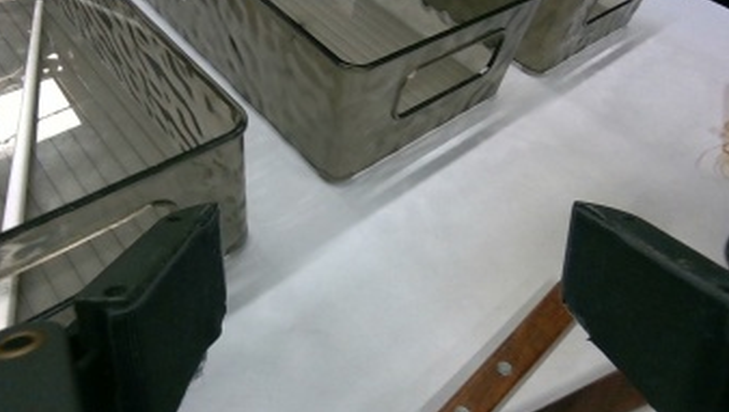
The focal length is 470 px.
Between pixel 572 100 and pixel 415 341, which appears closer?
pixel 415 341

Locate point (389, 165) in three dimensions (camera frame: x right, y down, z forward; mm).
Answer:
(14, -23, 266)

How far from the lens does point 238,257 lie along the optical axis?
0.709 ft

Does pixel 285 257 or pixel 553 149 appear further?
pixel 553 149

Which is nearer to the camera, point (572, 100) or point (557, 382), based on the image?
point (557, 382)

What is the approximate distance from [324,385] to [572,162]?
0.663ft

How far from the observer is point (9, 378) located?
0.05m

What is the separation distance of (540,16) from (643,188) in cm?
13.2

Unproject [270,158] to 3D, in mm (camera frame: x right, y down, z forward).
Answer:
(-51, -26, 256)

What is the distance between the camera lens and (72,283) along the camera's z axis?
7.61 inches

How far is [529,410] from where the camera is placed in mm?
193

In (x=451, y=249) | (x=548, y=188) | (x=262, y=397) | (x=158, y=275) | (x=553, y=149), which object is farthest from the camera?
(x=553, y=149)

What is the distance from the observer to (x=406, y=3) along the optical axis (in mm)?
348

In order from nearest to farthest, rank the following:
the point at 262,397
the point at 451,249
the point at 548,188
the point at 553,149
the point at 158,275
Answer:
the point at 158,275
the point at 262,397
the point at 451,249
the point at 548,188
the point at 553,149

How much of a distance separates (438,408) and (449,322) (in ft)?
0.12

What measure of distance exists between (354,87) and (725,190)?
0.832ft

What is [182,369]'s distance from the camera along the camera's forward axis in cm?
7.8

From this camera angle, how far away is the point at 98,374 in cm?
6.4

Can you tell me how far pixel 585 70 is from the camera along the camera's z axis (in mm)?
356

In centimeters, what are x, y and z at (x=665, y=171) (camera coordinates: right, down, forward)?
(19.1, -2.2, 29.8)

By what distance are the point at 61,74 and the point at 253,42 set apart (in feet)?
0.41

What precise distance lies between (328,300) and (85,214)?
10.7cm

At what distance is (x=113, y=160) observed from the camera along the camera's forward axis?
23.5 centimetres
